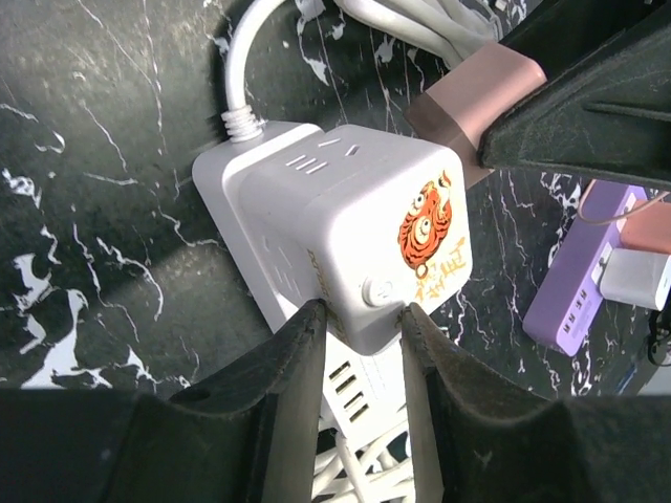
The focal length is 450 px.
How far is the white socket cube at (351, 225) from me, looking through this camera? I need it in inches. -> It's 4.9 inches away.
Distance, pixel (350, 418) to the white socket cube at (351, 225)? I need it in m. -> Around 0.136 metres.
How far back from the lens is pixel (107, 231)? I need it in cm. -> 17.5 centimetres from the camera.
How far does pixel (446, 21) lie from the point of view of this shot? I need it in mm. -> Close to 211 millimetres.
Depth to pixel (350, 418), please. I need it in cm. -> The depth is 22.7 centimetres.
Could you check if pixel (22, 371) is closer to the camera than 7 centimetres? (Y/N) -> N
